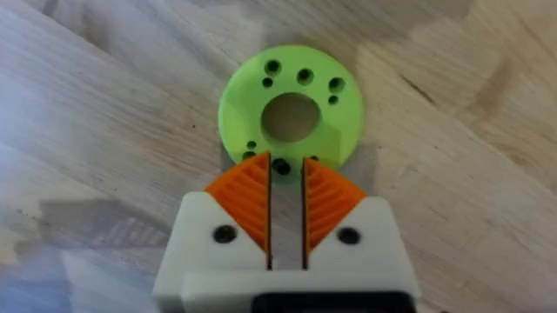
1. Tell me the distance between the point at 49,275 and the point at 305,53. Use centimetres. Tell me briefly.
26.1 centimeters
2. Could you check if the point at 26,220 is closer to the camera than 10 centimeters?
no
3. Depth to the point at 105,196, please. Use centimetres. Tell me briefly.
Close to 22.7 centimeters.
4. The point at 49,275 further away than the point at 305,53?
yes
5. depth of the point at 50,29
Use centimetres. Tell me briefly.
Approximately 18.6 centimeters.
